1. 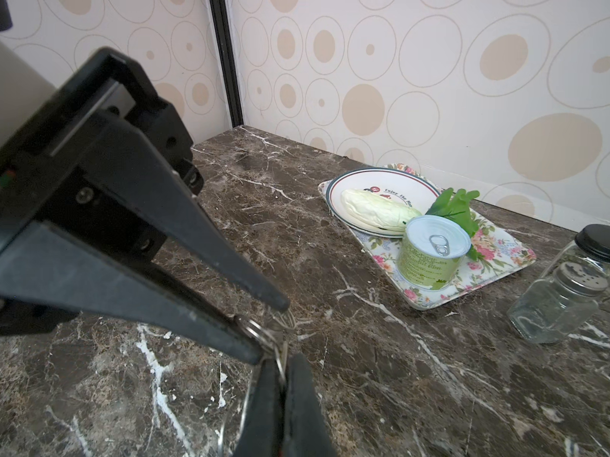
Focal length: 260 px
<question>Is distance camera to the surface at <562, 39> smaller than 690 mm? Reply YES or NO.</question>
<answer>YES</answer>
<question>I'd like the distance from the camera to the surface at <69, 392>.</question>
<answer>260 mm</answer>
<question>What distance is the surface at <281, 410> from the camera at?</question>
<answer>71 mm</answer>
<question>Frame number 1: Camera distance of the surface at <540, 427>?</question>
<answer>256 mm</answer>
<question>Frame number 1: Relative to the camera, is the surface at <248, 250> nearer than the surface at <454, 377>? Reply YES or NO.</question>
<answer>NO</answer>
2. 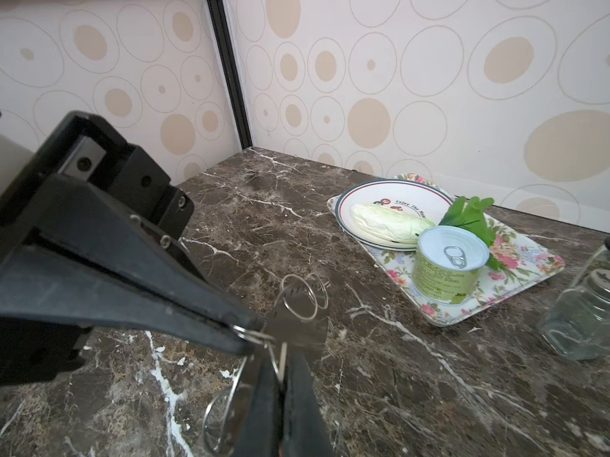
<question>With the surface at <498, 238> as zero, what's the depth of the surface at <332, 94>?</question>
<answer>197 mm</answer>
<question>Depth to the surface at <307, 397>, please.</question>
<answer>73 mm</answer>
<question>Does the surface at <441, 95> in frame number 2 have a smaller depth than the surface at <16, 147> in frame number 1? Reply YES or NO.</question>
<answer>NO</answer>
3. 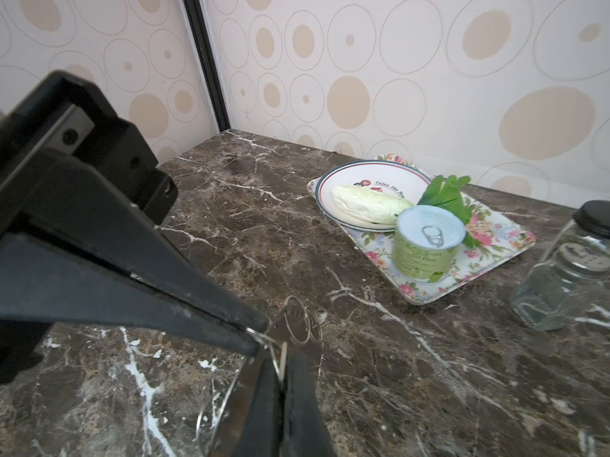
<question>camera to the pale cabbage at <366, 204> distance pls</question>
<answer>396 mm</answer>
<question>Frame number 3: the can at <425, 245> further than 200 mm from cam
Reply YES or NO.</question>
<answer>YES</answer>
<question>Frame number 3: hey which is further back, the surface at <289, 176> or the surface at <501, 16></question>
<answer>the surface at <289, 176></answer>
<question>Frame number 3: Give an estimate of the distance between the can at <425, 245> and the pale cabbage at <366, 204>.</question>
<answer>112 mm</answer>
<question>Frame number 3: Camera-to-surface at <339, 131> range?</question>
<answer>633 mm</answer>
